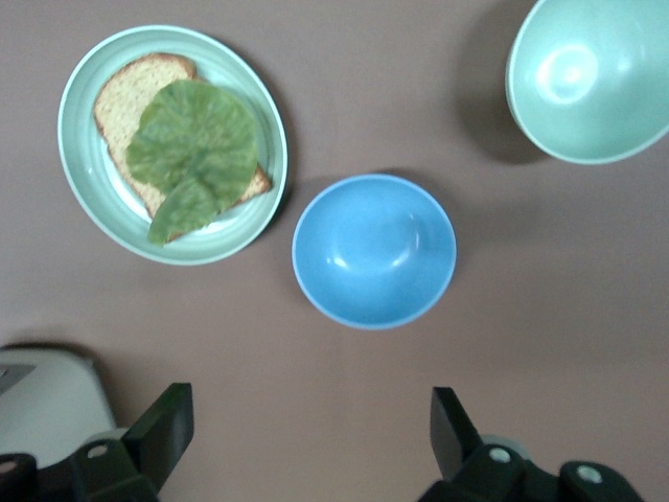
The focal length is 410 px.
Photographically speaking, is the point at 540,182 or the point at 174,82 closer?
the point at 174,82

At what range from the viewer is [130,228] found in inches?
14.82

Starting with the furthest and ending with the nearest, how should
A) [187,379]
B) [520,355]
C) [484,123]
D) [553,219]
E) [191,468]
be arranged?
[191,468] > [187,379] > [520,355] > [553,219] > [484,123]

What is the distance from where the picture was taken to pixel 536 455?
1.509ft

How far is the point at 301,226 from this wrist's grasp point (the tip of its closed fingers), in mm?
191

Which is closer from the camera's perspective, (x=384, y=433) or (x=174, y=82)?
(x=174, y=82)

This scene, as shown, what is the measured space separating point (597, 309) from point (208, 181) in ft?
1.276

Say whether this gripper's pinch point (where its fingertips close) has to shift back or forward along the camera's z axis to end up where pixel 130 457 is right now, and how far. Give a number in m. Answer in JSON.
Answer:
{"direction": "back", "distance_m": 0.056}

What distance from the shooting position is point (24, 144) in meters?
0.373

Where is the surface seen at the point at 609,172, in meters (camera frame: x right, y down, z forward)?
(0.242, -0.074, 0.357)

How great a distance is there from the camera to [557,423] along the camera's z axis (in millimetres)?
444

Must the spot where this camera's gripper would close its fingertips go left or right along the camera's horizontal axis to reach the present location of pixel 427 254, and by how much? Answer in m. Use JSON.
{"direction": "right", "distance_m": 0.089}

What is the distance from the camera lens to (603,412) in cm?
43.7

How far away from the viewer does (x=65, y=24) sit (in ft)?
1.111

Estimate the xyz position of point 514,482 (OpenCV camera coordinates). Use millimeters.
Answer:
(42, 53, 95)

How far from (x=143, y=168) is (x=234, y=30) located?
0.139m

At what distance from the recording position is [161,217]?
34.9 cm

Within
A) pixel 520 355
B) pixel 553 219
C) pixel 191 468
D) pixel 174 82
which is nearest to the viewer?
pixel 174 82

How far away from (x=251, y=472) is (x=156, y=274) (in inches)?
10.56

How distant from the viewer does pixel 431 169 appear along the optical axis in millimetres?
365

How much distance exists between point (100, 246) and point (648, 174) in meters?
0.519

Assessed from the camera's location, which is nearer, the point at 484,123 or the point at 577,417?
the point at 484,123

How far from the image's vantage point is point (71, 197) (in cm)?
38.8

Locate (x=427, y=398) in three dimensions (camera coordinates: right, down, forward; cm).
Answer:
(9.8, 15.7, 44.2)

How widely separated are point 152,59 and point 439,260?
0.289m

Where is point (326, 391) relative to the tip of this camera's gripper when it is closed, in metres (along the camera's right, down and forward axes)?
(-0.002, 0.088, 0.281)

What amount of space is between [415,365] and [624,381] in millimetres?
221
